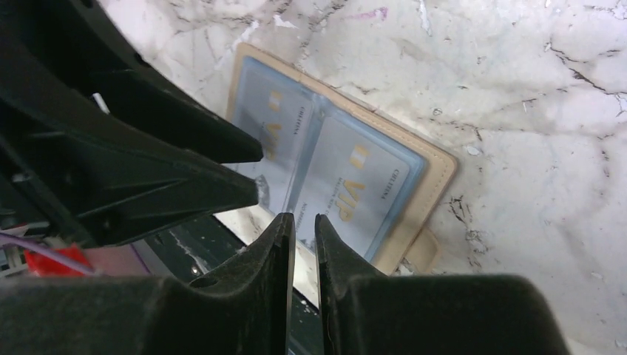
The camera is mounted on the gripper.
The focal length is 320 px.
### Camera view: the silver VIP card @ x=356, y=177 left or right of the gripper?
For the silver VIP card @ x=356, y=177, it's right.

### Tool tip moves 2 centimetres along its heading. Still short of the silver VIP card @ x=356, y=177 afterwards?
yes

